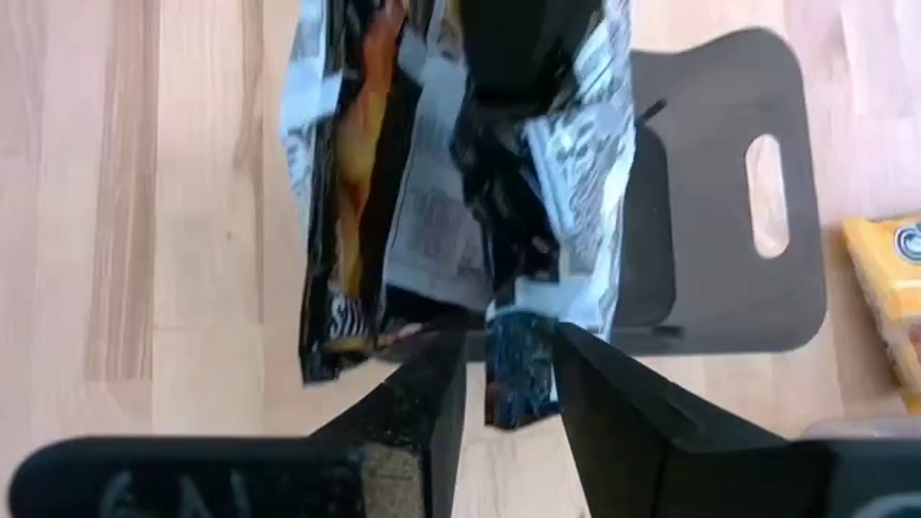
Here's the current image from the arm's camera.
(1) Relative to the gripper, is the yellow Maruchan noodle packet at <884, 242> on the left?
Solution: no
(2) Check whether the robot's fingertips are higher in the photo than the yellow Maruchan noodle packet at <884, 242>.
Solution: no
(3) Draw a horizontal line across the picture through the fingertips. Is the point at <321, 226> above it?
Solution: yes
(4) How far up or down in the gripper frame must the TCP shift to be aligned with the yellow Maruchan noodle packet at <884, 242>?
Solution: down: 1.1 inches
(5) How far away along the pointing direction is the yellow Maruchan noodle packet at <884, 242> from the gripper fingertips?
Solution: about 6.4 inches
